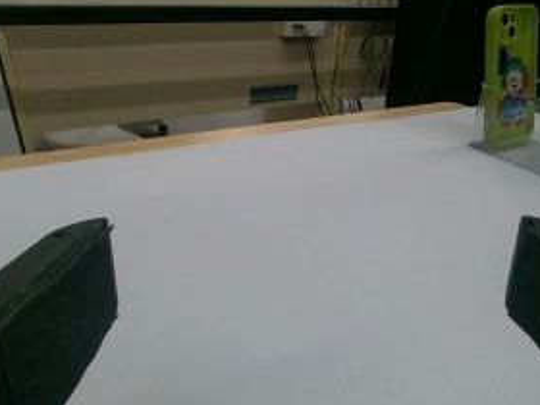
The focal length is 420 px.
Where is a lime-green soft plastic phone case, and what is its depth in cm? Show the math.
Location: (512, 20)
Edge pixels: (507, 146), (513, 5)
Size in the image = sqrt((513 - 507)^2 + (146 - 5)^2) = 141 px
Actual size: about 15.1 cm
Depth = focal length * actual size / size in the image = 420 * 15.1 / 141 = 45.0 cm
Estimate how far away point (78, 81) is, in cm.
134.3
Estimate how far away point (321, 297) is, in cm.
25.4
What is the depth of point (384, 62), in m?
1.82
